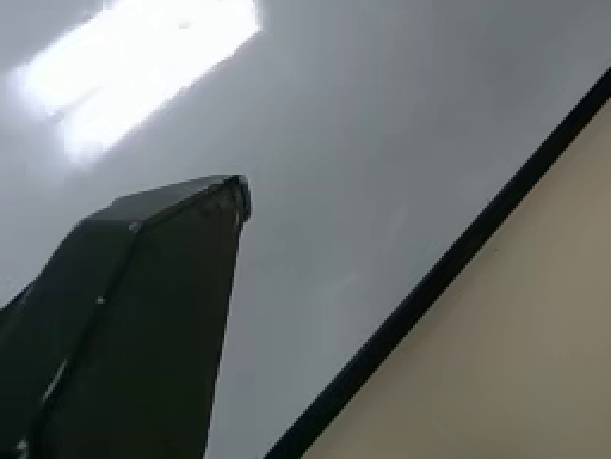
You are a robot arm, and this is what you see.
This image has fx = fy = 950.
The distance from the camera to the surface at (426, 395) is 174mm.
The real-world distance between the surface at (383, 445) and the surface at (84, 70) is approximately 83mm.
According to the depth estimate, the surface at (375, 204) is 180mm from the camera.
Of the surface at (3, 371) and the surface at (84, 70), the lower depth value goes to the surface at (3, 371).
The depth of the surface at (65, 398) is 67mm.
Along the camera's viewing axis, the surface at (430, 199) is 183mm out.
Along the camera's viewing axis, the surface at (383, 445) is 170mm out.
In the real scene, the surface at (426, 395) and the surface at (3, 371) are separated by 116mm, point to point.
